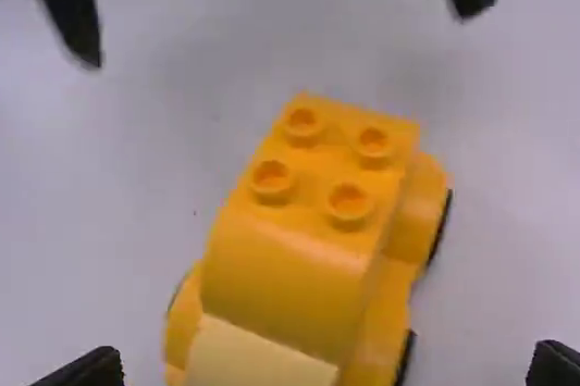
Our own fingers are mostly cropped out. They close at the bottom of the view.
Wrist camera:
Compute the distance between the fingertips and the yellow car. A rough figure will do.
0.03 meters
